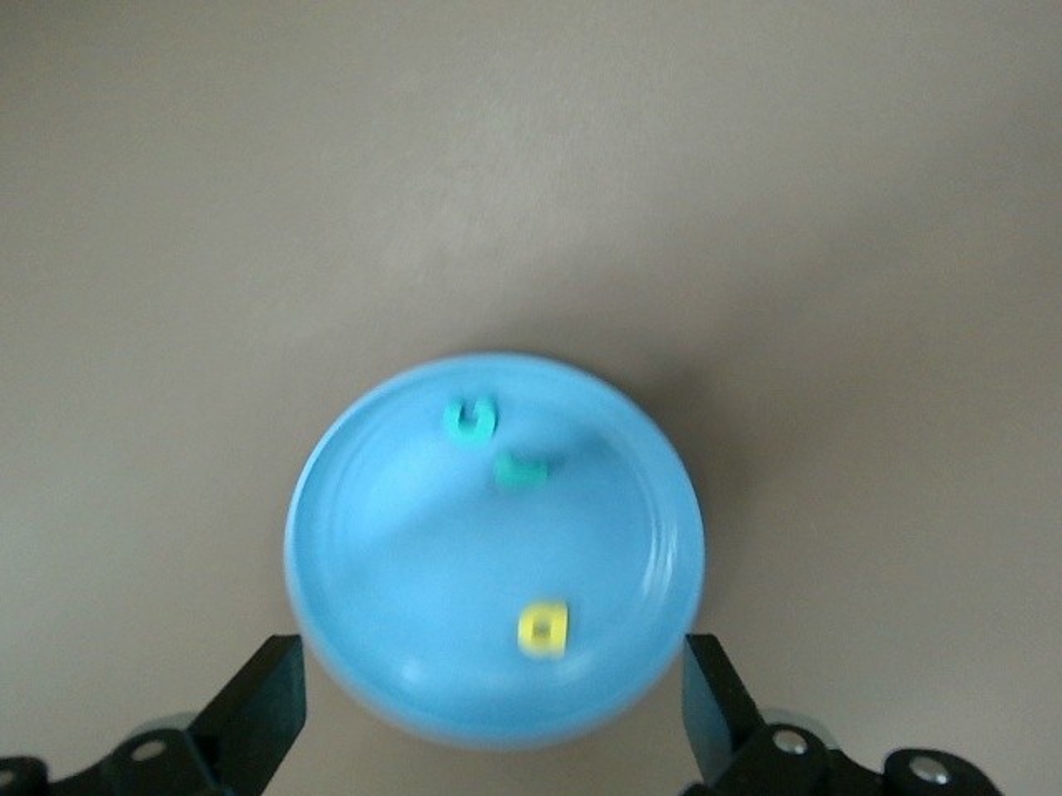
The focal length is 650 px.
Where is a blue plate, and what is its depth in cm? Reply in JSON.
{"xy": [495, 543], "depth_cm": 32.2}
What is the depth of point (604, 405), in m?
0.294
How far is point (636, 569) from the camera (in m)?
0.322
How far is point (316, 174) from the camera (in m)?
0.288
